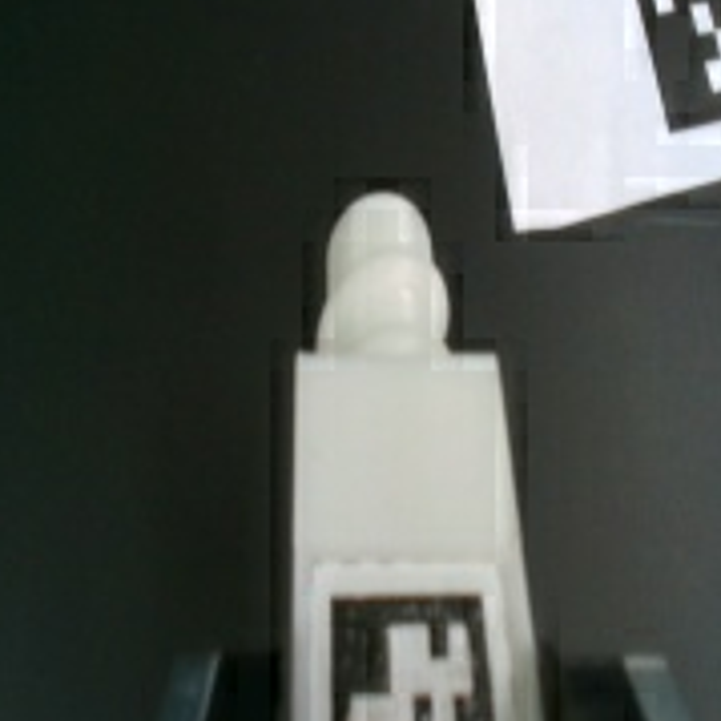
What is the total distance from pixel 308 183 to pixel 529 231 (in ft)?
0.21

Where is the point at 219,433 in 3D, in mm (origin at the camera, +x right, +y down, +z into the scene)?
(-36, 10, 161)

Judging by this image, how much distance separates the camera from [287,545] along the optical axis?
15.7cm

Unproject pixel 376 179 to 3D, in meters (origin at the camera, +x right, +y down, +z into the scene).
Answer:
(0.005, -0.029, 0.179)

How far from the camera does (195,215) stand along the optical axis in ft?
0.56

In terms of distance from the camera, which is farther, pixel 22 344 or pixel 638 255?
pixel 638 255

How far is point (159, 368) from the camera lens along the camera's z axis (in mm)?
163

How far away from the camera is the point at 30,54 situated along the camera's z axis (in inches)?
6.96

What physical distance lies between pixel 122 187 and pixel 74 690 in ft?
0.24

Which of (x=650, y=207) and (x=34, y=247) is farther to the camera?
(x=650, y=207)

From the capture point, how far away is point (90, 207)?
6.68 inches

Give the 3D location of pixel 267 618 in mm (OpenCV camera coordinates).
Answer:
(-22, 35, 154)

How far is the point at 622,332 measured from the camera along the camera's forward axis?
0.18 m

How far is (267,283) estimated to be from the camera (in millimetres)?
170

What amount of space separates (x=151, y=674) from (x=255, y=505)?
32 mm

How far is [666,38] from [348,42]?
0.330 feet

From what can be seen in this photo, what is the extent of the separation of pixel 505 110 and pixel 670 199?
0.05 m

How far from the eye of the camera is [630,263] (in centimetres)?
18.2

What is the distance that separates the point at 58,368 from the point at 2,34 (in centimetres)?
5.9

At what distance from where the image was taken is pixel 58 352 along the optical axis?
16.1 cm
